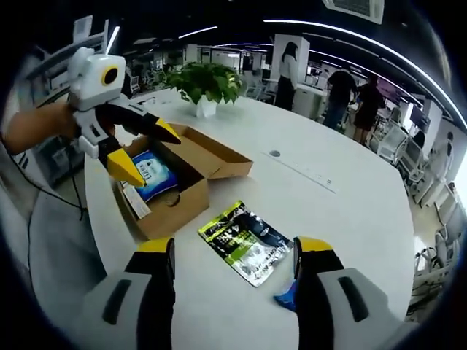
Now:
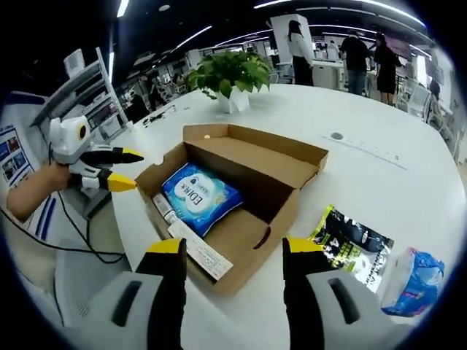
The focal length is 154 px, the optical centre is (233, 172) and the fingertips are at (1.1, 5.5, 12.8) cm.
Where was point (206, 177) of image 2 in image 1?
[157, 162]
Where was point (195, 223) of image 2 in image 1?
[142, 191]
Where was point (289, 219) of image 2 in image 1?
[199, 201]
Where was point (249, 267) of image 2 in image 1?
[166, 222]
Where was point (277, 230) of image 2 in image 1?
[189, 204]
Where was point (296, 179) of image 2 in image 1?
[208, 171]
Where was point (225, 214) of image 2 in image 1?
[163, 191]
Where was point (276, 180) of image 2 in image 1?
[195, 170]
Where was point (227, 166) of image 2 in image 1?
[172, 157]
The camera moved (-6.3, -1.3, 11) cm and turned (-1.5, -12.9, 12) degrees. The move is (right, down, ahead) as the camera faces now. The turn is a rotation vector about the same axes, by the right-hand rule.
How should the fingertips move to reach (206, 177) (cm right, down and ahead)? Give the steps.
Same point in image 1: (157, 162)
Lens distortion: too large to triangulate
Depth ≈ 32.1 cm
Right of the camera ≈ -5.8 cm
Down from the camera ≈ 1.1 cm
From the fingertips = (right, down, depth) - fingertips = (-5.8, 1.1, 32.1) - (1.1, 5.5, 12.8) = (-6.9, -4.4, 19.3) cm
Between the fingers? no
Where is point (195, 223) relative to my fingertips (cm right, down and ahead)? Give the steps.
Same point in image 1: (142, 191)
Lens distortion: too large to triangulate
Depth ≈ 24.5 cm
Right of the camera ≈ -6.4 cm
Down from the camera ≈ 8.7 cm
From the fingertips = (right, down, depth) - fingertips = (-6.4, 8.7, 24.5) - (1.1, 5.5, 12.8) = (-7.5, 3.2, 11.7) cm
Between the fingers? no
